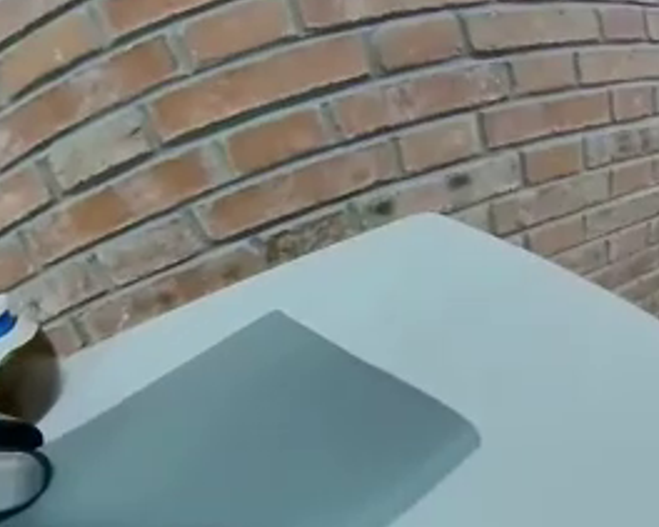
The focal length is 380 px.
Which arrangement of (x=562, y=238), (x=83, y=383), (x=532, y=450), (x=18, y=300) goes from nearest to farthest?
(x=532, y=450), (x=83, y=383), (x=18, y=300), (x=562, y=238)

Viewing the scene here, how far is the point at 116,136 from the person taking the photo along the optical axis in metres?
0.357

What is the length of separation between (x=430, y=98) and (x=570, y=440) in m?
0.412

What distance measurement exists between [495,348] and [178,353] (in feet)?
0.664

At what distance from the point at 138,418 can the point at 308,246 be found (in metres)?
0.319

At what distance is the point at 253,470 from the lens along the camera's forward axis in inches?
4.84

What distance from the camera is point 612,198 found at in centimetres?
57.5

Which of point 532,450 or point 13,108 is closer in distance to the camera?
point 532,450

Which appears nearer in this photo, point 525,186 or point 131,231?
point 131,231

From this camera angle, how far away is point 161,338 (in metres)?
0.277

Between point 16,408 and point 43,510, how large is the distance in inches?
4.69

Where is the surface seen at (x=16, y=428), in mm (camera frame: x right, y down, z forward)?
(-177, 85, 155)

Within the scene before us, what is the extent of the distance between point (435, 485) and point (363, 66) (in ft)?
1.358

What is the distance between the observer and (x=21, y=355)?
0.204m

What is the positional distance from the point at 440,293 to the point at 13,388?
0.292m

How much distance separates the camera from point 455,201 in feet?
1.618

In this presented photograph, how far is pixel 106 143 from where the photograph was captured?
0.356 m

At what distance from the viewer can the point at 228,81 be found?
377 millimetres

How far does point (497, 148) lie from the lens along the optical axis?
487 mm

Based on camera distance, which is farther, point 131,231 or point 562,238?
point 562,238

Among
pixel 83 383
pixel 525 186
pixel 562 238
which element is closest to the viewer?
pixel 83 383

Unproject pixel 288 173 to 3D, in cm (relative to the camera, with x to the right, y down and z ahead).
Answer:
(-4.4, -10.0, 42.3)

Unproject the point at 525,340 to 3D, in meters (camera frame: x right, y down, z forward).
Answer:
(0.096, 0.034, 0.174)
